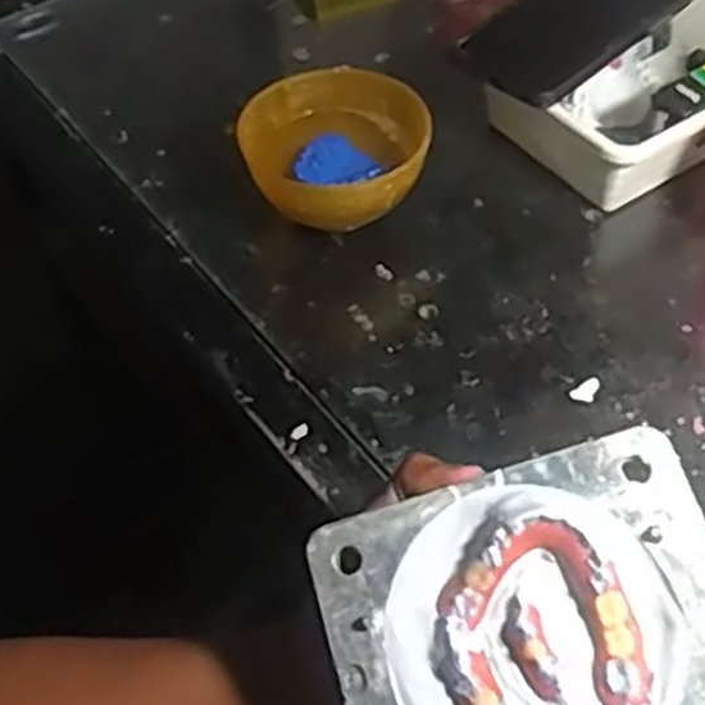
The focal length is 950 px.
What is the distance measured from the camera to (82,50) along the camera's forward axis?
2.245ft

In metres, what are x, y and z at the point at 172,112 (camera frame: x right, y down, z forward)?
(-0.124, -0.165, 0.638)

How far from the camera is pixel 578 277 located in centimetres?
54.6

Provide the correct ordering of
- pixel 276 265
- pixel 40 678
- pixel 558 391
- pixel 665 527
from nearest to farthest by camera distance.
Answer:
pixel 665 527
pixel 40 678
pixel 558 391
pixel 276 265

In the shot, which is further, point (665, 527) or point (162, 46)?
point (162, 46)

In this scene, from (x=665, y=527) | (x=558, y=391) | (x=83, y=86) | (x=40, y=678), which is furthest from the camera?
(x=83, y=86)

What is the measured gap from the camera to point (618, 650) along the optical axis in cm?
33.8

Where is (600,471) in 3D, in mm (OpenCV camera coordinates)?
(90, 43, 357)

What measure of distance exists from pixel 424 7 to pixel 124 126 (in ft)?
0.87

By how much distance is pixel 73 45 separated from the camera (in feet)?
2.26

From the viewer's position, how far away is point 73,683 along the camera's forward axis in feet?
1.38

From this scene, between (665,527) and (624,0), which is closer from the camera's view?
(665,527)

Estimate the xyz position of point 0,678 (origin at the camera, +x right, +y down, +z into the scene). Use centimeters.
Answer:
(-15.5, 14.3, 42.3)

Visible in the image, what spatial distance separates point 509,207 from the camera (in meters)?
0.58

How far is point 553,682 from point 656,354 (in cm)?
23.1

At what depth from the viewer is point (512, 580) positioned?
35.2cm

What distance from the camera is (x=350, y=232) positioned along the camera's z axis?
57.1 cm

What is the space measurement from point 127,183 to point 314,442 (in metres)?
0.23

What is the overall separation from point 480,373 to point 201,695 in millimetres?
210

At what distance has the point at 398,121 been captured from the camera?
57.5 cm

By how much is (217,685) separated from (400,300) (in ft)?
0.75

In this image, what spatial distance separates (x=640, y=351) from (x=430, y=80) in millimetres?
276
